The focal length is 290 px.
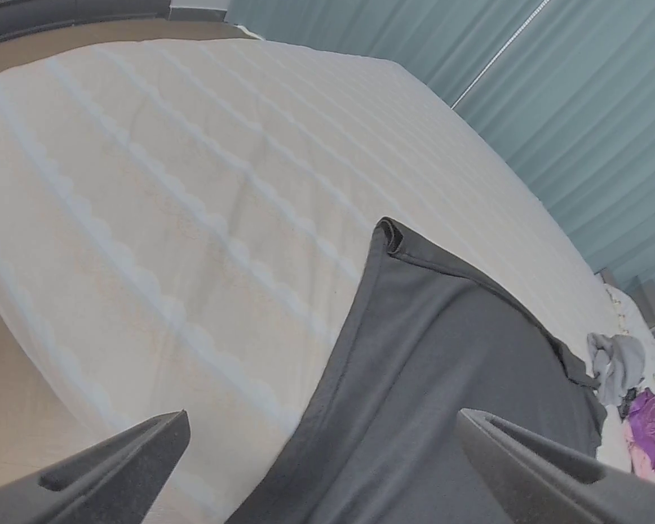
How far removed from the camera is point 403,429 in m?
0.22

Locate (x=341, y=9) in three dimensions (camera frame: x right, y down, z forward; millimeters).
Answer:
(83, -1453, 1373)

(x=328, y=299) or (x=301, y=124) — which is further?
(x=301, y=124)

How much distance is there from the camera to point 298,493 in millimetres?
158

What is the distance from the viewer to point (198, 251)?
8.70 inches

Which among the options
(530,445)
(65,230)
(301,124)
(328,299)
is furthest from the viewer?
(301,124)

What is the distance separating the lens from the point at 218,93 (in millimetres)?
356

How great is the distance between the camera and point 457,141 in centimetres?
84.9

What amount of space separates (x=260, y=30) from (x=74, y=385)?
7.528 feet

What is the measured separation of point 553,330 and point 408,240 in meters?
0.41

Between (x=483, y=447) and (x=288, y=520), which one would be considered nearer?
(x=483, y=447)

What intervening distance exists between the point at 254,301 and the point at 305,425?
0.10m

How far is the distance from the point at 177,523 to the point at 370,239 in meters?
0.31

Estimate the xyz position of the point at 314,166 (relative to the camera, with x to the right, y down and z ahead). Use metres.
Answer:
(-0.016, -0.121, 0.363)

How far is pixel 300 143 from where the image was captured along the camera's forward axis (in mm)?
378

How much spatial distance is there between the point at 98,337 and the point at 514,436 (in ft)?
0.73

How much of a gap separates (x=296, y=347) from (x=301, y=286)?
0.06 meters

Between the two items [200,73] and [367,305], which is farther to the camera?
[200,73]

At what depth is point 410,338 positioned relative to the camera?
27.6 centimetres

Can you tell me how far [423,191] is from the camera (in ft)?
1.57

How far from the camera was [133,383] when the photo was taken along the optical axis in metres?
0.15

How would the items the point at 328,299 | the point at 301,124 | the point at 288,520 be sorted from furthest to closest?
the point at 301,124, the point at 328,299, the point at 288,520

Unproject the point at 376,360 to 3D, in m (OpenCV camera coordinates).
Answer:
(0.042, 0.085, 0.243)
